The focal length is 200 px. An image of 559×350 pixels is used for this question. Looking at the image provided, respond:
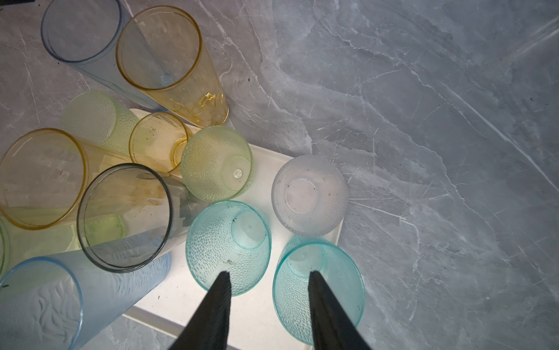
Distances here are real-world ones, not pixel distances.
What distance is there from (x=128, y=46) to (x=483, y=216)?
48.3 cm

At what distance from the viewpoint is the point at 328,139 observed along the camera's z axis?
307 millimetres

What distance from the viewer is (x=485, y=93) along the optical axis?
11.93 inches

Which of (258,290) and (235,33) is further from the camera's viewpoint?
(235,33)

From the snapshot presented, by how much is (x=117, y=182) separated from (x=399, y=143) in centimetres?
36.1

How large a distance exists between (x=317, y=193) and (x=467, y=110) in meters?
0.29

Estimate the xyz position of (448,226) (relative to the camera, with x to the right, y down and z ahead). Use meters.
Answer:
(0.250, 0.076, 0.280)

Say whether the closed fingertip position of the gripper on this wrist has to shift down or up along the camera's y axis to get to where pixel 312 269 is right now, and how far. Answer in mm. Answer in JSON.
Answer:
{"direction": "down", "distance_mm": 35}

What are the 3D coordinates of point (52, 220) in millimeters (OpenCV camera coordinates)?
(-190, 42, 169)

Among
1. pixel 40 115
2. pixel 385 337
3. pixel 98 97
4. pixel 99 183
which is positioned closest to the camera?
pixel 99 183

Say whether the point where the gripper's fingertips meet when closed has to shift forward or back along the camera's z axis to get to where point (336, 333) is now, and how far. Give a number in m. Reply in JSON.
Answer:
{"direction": "back", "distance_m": 0.034}

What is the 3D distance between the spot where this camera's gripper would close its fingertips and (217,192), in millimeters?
127

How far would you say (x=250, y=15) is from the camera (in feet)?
1.13

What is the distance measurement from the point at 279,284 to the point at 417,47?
0.39 metres

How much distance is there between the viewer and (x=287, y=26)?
33.7cm

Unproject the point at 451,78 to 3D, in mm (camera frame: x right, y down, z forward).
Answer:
(281, -134, 309)

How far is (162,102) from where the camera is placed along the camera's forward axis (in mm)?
202

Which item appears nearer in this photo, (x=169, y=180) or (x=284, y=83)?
(x=169, y=180)

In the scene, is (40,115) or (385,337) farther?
(40,115)

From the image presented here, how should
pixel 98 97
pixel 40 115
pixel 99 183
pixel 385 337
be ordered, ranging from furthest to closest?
1. pixel 40 115
2. pixel 385 337
3. pixel 98 97
4. pixel 99 183

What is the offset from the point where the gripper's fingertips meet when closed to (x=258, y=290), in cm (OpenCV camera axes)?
(-1.9, 11.0, 18.5)

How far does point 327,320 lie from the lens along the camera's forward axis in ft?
0.22

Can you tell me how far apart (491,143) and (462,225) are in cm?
12.4

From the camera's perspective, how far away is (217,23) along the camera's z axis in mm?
345

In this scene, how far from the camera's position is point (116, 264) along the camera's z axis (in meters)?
0.16

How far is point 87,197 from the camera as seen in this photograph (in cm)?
16.8

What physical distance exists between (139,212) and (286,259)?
176 millimetres
